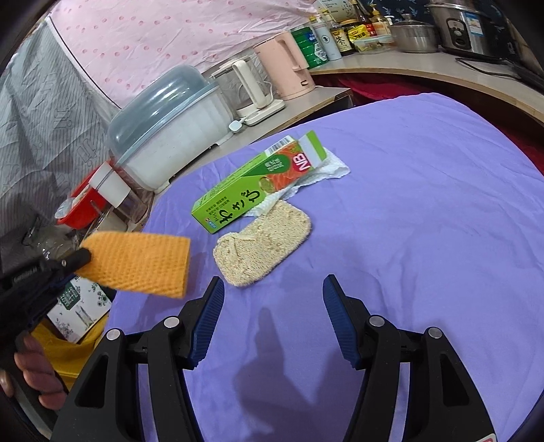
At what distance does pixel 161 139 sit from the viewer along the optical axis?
499mm

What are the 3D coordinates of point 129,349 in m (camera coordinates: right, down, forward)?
(-0.057, 0.048, 0.059)

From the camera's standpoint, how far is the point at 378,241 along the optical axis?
153mm

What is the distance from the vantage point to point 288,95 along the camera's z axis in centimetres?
61.8

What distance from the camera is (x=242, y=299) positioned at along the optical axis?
176mm

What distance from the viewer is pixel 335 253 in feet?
0.541

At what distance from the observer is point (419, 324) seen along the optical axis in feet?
0.329

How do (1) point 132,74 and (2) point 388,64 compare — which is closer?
(2) point 388,64

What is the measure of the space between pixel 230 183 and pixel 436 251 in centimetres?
20.9

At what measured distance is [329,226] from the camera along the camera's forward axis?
185mm

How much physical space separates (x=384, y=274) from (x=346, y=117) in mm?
282

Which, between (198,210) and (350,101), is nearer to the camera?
(198,210)

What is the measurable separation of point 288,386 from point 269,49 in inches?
31.00

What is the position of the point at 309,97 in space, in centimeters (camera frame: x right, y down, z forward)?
(11.2, -40.9, 56.0)

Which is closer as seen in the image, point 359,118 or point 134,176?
point 359,118

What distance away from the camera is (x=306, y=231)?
7.23 inches

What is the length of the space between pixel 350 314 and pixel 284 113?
0.590 m

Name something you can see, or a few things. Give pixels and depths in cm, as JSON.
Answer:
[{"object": "green carton", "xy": [258, 183], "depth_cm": 22.6}, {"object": "purple-covered worktop", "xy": [424, 211], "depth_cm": 14.6}]
